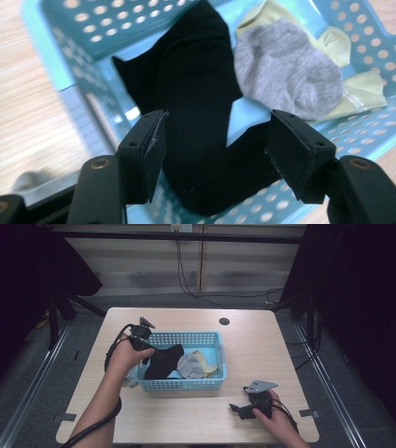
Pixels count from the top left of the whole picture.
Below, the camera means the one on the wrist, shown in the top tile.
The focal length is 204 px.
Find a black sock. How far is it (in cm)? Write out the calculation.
Pixel: (196, 94)
Edges: (165, 33), (242, 199)
Span in pixels = sqrt((242 - 165)**2 + (199 - 33)**2) = 183 px
Physical span ~ 17.4 cm
Distance = focal length * physical span / span in pixels = 204 * 17.4 / 183 = 19.4 cm
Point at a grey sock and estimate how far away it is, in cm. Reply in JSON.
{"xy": [285, 74], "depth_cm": 20.9}
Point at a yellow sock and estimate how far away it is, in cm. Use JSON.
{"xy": [369, 88], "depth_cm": 22.0}
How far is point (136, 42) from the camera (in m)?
0.21
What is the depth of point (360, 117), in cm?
20.8
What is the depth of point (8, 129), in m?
0.18
